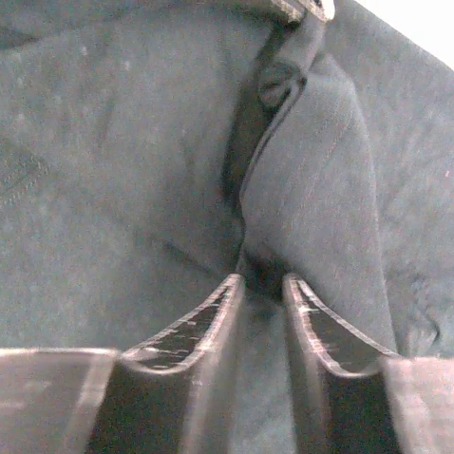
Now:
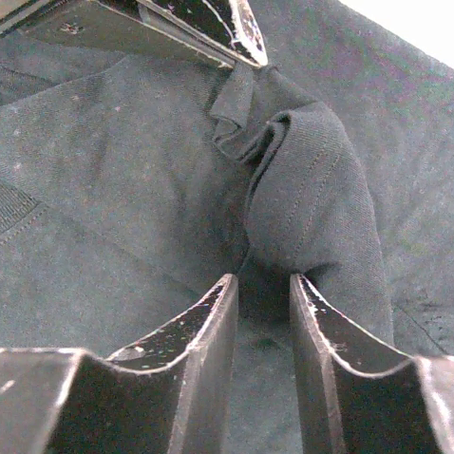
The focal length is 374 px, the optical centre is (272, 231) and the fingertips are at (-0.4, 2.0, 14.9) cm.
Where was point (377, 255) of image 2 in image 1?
[373, 228]
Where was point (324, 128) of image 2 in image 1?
[337, 93]
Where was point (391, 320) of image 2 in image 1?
[385, 292]
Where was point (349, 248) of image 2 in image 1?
[348, 217]
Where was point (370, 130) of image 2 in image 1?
[365, 107]
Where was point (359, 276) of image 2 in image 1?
[356, 250]
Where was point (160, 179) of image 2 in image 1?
[170, 142]
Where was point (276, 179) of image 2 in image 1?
[283, 143]
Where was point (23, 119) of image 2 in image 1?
[27, 67]
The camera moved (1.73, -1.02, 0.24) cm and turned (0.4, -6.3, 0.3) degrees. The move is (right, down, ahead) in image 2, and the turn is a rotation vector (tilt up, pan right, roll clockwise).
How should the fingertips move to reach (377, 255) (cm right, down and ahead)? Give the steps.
Match in image 1: (373, 228)
Lens distortion: small
Corrected for the turn = (373, 228) rotated by (-0.4, 6.3, -0.3) degrees = (419, 230)
Shift in x = 419 − 377 = 42 px
Pixels from centre = 419 − 272 = 147 px
Depth = (focal length × move right − pixels from centre × move ahead) / shift = (374 × 1.73 − 147 × 0.24) / 42 = (647.02 − 35.28) / 42 = 611.74 / 42 = 14.6 cm
Right of the camera = (x − centre x) × depth / focal length = (377 − 272) × 14.6 / 374 = 4.1 cm
Down from the camera = (y − centre y) × depth / focal length = (255 − 231) × 14.6 / 374 = 0.9 cm
Offset = (right, down, depth) − fingertips = (4.1, 0.9, 14.6) − (-0.4, 2.0, 14.9) = (4.5, -1.1, -0.3) cm
Between the fingers? maybe
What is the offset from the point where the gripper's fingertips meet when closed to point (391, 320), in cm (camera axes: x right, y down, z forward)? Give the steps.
Match in image 1: (385, 292)
Lens distortion: small
Corrected for the turn = (385, 292) rotated by (-0.4, 6.3, -0.3) degrees = (432, 297)
Shift in x = 432 − 391 = 41 px
Pixels from centre = 432 − 272 = 160 px
Depth = (focal length × move right − pixels from centre × move ahead) / shift = (374 × 1.73 − 160 × 0.24) / 41 = (647.02 − 38.4) / 41 = 608.62 / 41 = 14.8 cm
Right of the camera = (x − centre x) × depth / focal length = (391 − 272) × 14.8 / 374 = 4.7 cm
Down from the camera = (y − centre y) × depth / focal length = (320 − 231) × 14.8 / 374 = 3.5 cm
Offset = (right, down, depth) − fingertips = (4.7, 3.5, 14.8) − (-0.4, 2.0, 14.9) = (5.1, 1.5, -0.1) cm
Between the fingers? no
